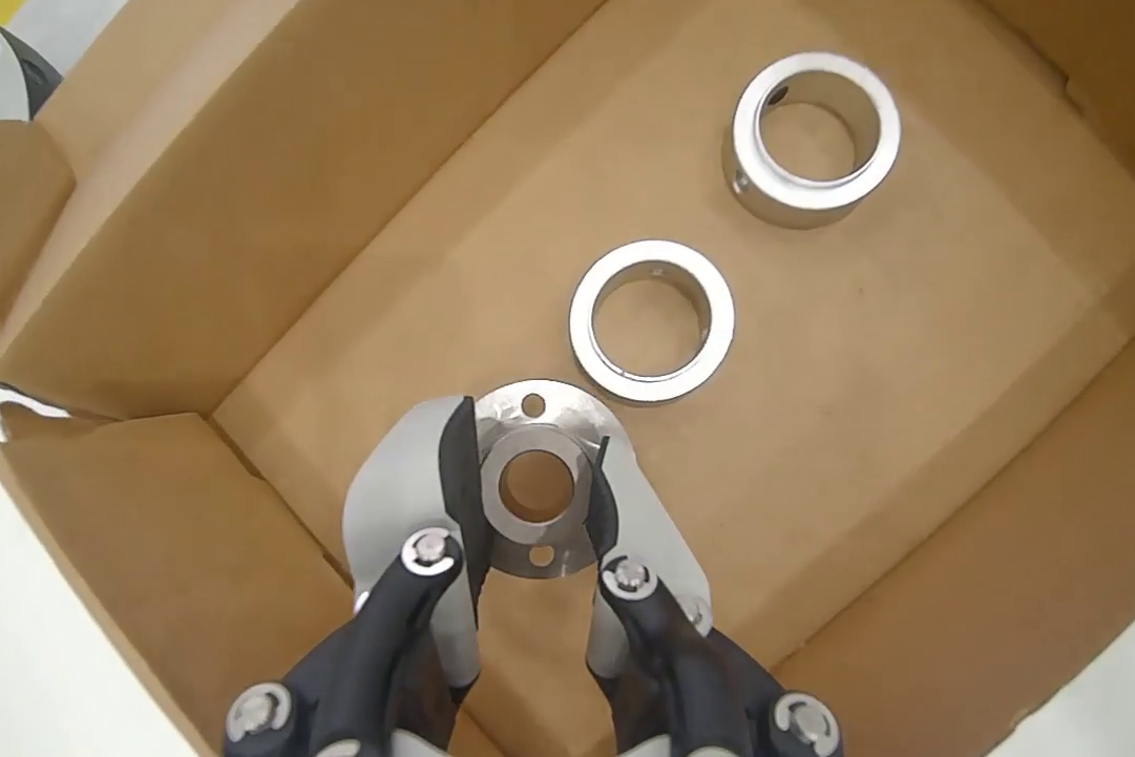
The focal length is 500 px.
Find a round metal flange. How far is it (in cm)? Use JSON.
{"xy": [827, 81], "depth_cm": 14.6}
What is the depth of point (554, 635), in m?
0.167
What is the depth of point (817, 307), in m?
0.156
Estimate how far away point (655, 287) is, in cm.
16.5
